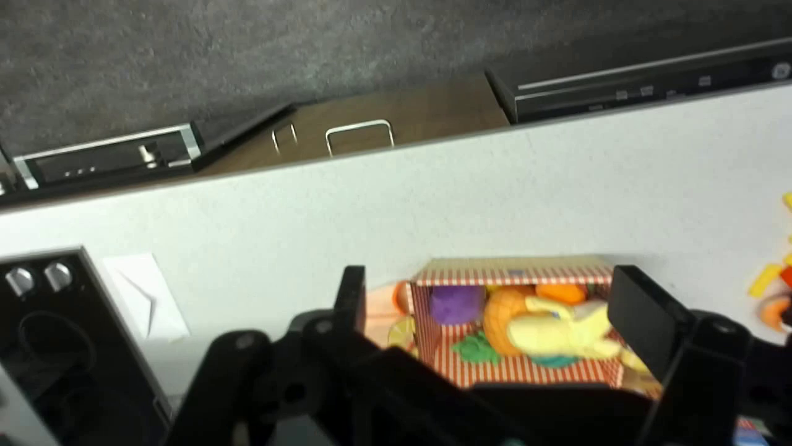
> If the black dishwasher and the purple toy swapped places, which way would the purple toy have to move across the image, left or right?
Right
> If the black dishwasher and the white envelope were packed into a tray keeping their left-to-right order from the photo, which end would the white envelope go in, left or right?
Left
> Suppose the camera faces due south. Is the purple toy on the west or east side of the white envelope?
West
